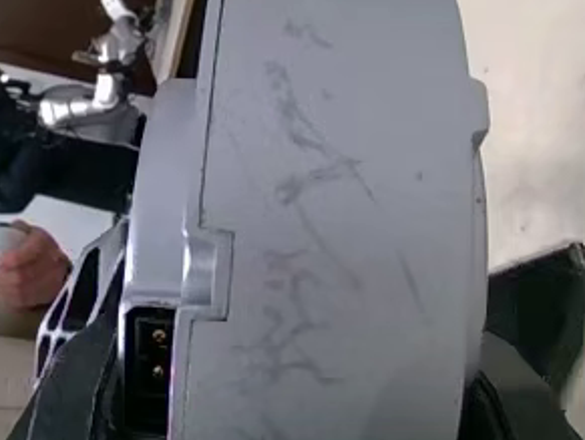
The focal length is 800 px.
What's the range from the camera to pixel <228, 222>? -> Roughly 7.3cm.
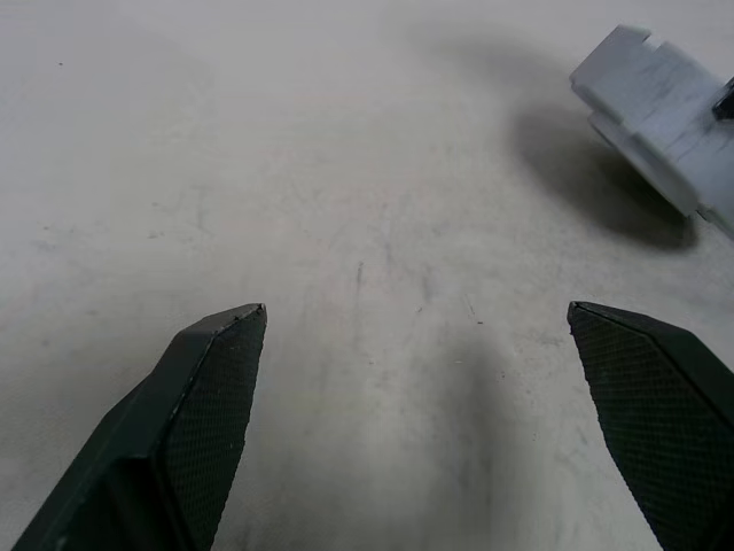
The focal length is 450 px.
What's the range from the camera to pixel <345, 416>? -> Roughly 11.4cm.
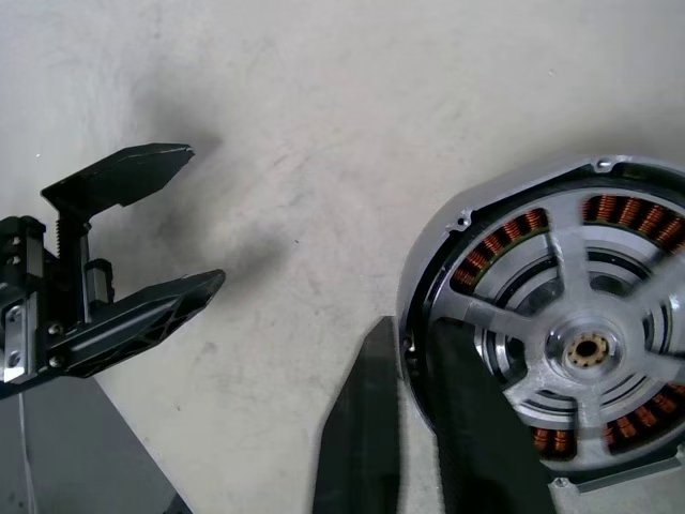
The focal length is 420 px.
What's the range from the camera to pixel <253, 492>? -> Roughly 21.9cm.
